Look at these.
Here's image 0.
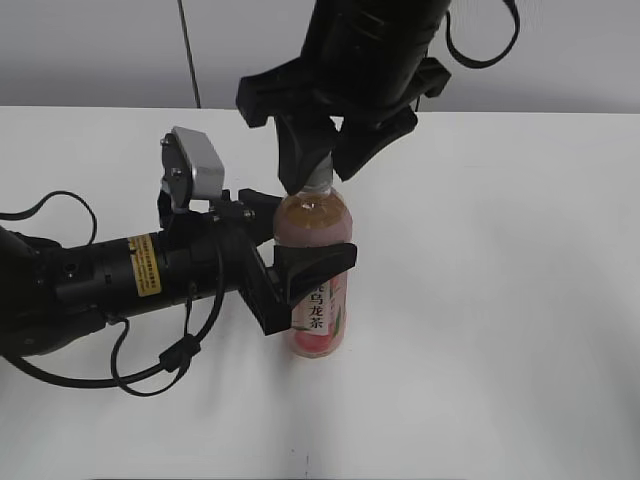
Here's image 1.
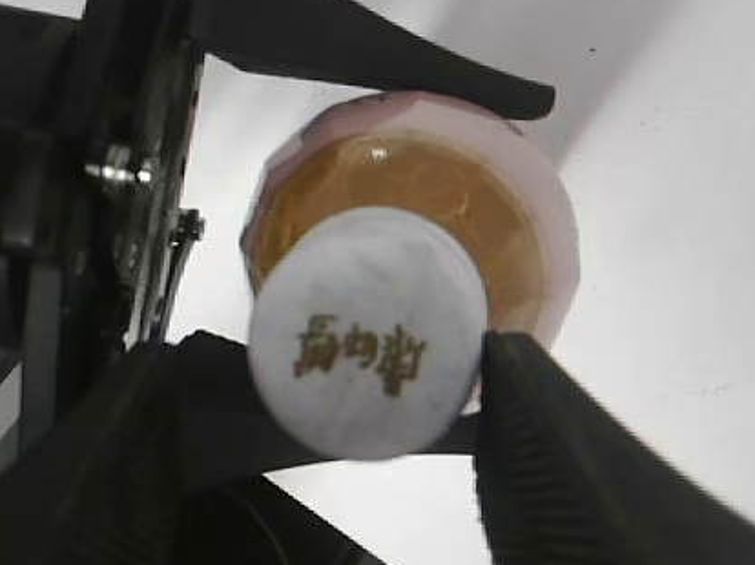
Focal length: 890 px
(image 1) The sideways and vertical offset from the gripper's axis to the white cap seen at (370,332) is 5mm right and 16mm up.
